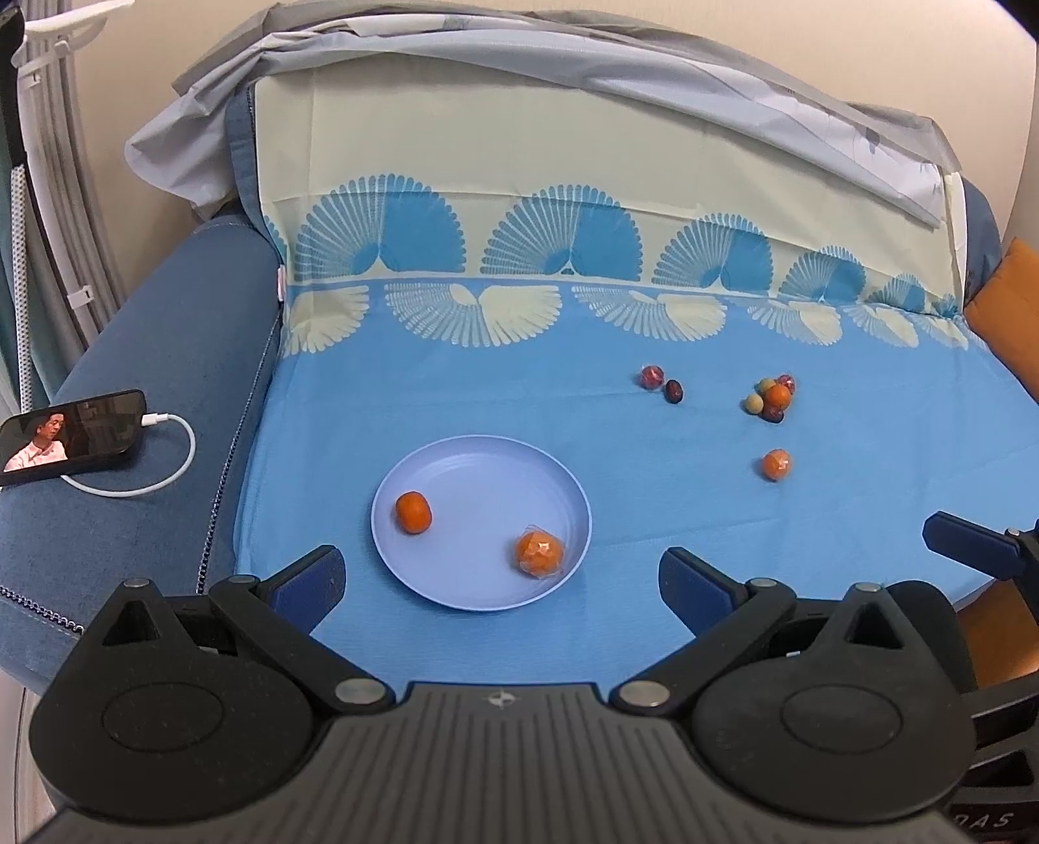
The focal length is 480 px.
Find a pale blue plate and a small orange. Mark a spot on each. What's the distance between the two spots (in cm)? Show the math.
Pale blue plate: at (485, 487), depth ≈ 47.7 cm
Small orange: at (413, 508), depth ≈ 42.1 cm
Gap in the image plane ≈ 6.3 cm
Depth gap = 47.7 − 42.1 = 5.6 cm
Distance = √(gap in the image plane² + depth gap²) = √(6.3² + 5.6²) = 8.4 cm
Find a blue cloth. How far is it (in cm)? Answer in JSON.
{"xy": [196, 338], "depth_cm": 42.4}
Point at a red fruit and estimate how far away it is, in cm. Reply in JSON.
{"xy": [650, 373], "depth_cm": 61.0}
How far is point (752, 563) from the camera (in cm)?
42.8
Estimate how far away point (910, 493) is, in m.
0.49
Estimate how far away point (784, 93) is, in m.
0.62
